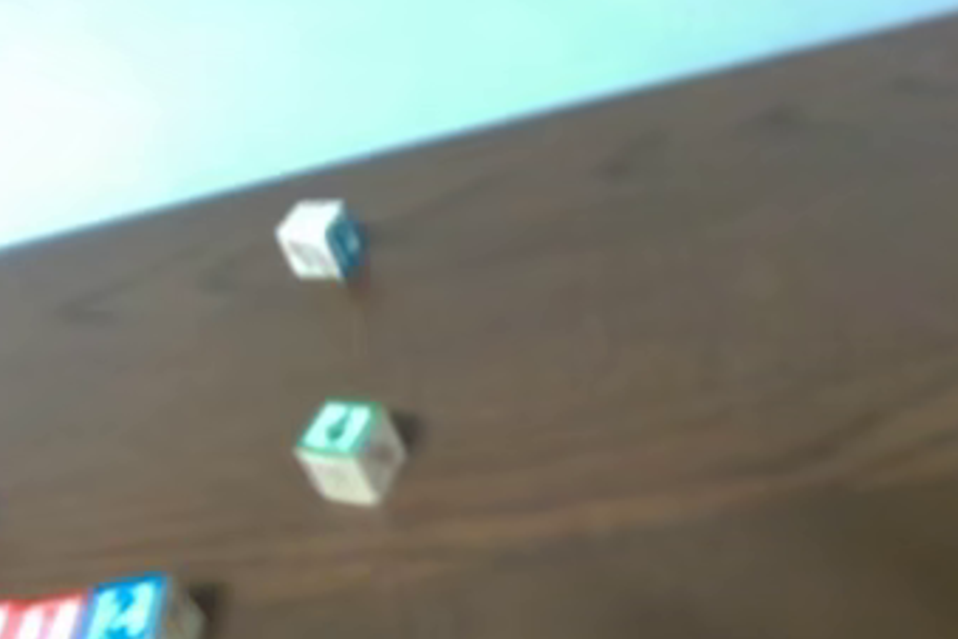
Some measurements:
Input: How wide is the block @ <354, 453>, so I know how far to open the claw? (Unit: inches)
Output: Probably around 1.6 inches.
